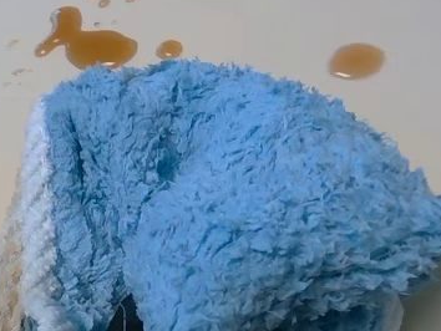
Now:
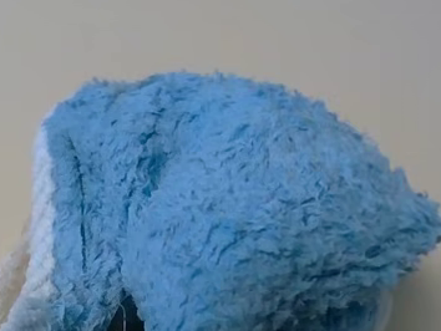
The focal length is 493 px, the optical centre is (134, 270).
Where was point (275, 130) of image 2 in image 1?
moved
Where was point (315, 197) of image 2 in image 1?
moved
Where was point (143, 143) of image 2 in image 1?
moved
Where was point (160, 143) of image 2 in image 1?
moved
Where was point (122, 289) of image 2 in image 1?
moved
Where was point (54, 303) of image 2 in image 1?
moved
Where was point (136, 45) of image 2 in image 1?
out of view
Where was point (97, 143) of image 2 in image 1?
moved
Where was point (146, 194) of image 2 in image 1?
moved
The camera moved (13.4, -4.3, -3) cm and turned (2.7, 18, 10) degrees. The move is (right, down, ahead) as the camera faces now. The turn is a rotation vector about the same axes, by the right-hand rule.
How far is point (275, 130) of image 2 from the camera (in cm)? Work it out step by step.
Match in image 1: it moved, so can't triangulate
Depth by eye ≈ 9.1 cm
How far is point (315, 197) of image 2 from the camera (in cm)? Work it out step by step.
Match in image 1: it moved, so can't triangulate
Depth by eye ≈ 8.4 cm
